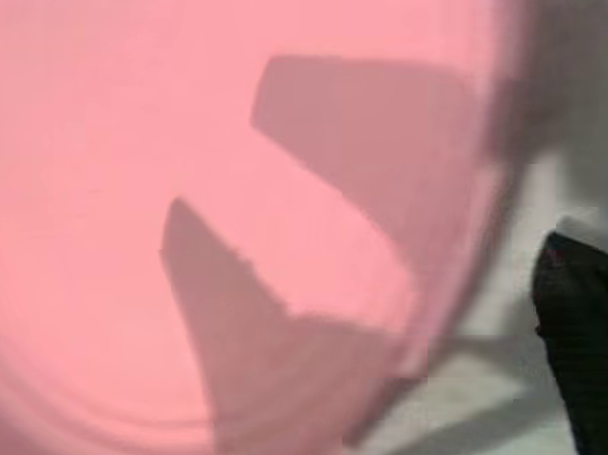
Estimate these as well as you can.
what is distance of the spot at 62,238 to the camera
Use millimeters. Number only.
209
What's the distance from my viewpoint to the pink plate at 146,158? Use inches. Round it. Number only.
8
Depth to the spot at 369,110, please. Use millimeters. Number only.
160
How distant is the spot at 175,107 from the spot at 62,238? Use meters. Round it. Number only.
0.05
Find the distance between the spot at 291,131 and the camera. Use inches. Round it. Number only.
7
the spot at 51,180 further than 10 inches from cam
no
